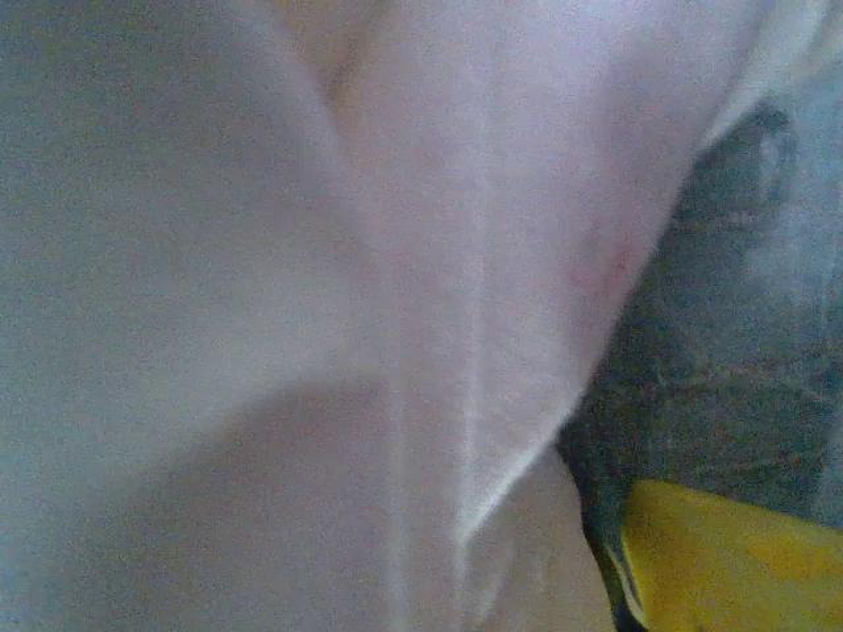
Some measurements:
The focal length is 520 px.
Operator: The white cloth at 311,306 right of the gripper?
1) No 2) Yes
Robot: 1
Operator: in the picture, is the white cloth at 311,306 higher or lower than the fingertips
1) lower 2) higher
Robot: 2
